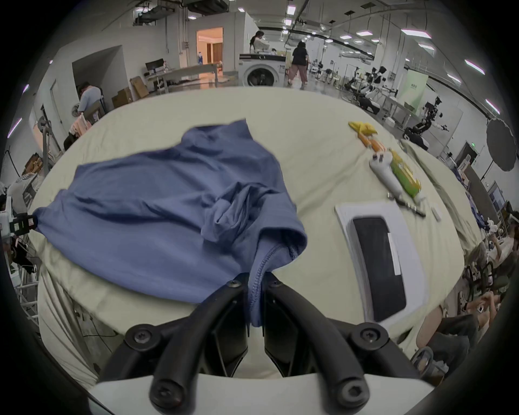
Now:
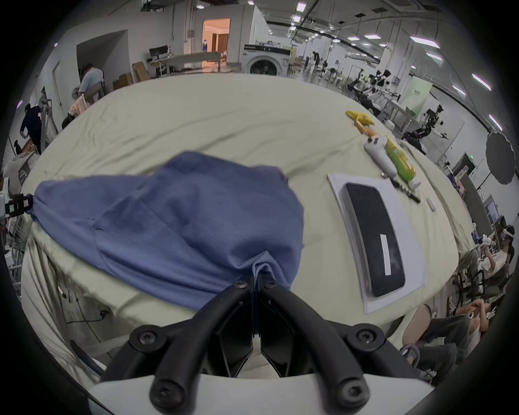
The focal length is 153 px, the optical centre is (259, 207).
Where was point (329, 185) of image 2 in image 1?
[337, 218]
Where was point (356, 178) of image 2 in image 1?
[363, 207]
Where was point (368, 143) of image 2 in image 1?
[373, 160]
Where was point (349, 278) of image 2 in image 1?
[354, 307]
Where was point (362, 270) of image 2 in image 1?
[366, 299]
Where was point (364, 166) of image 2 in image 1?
[370, 188]
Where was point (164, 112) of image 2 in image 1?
[166, 139]
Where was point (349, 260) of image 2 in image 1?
[354, 292]
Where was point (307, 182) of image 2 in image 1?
[316, 219]
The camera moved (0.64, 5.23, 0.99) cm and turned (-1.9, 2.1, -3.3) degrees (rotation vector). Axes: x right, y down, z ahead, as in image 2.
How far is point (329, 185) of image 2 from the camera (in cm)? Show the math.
Same point in image 1: (337, 218)
Lens distortion: too large to triangulate
Depth ≈ 22.2 cm
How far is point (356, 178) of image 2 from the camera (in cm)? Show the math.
Same point in image 1: (363, 207)
Lens distortion: too large to triangulate
Depth ≈ 23.9 cm
